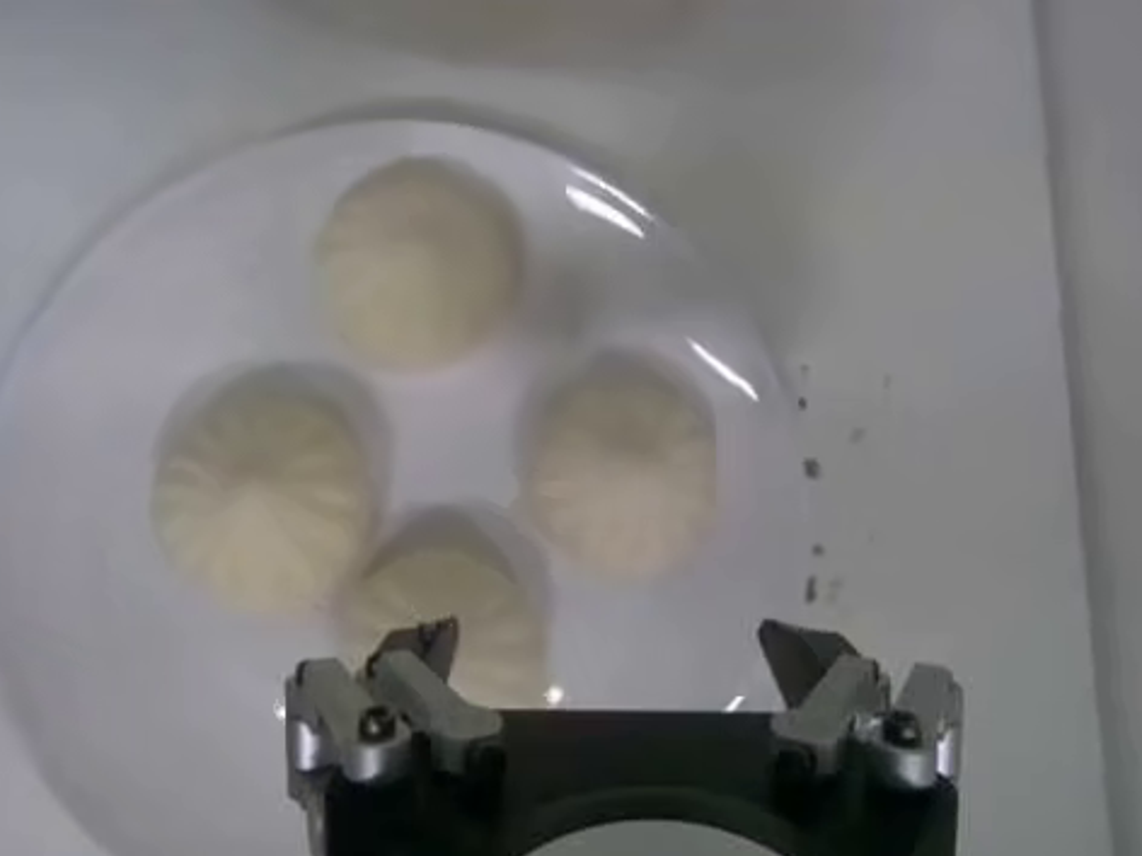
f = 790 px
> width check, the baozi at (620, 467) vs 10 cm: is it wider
No
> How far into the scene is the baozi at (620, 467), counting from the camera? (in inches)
Depth: 13.5 in.
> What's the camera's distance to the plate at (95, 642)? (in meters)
The camera is 0.289 m from the plate at (95, 642).
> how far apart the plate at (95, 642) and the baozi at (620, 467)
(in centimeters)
I'd say 21.2 cm.
